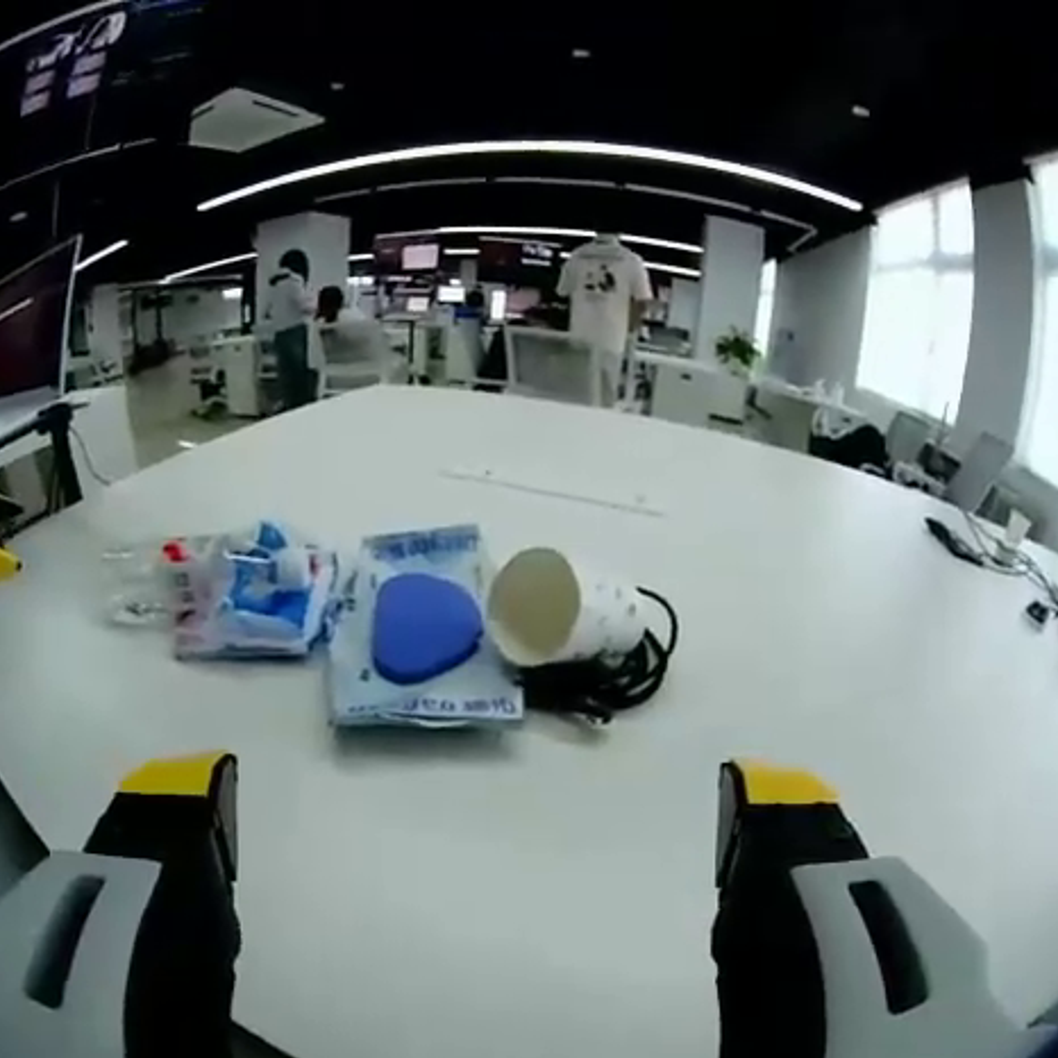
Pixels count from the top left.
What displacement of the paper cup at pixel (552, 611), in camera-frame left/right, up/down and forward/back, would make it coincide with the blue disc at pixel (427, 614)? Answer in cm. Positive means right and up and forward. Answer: [-7.4, -1.0, +7.1]
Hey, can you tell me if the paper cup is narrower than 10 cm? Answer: Yes.
